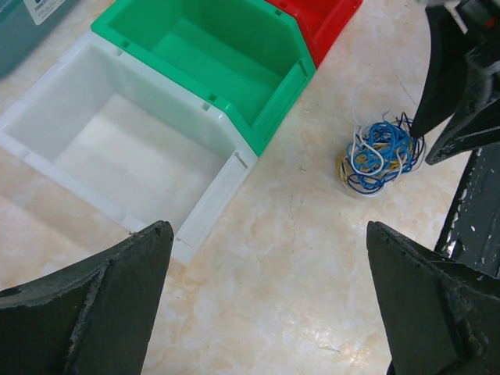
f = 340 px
Aligning the TCP with the green plastic bin seen at column 224, row 46 requires a shift to the left.
To bring the tool in line with the white bin seen at column 120, row 136, nudge it left.
The distance from the camera to the green plastic bin seen at column 224, row 46 is 38.8 centimetres.
To be level with the white bin seen at column 120, row 136, the gripper must still advance 18.0 centimetres.
